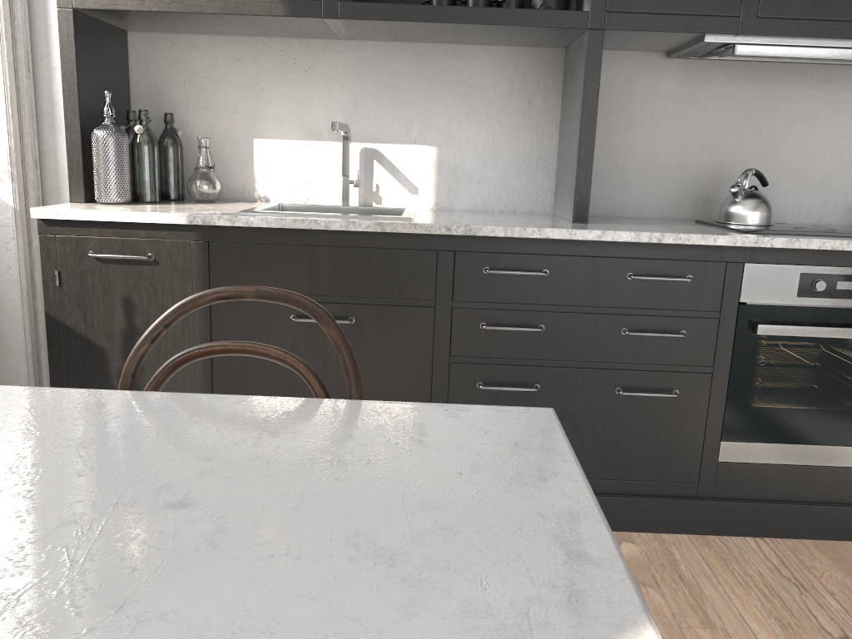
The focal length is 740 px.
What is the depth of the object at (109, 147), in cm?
234.0
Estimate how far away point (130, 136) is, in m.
2.512
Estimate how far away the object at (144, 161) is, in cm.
246.2
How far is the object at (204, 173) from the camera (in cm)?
260.5
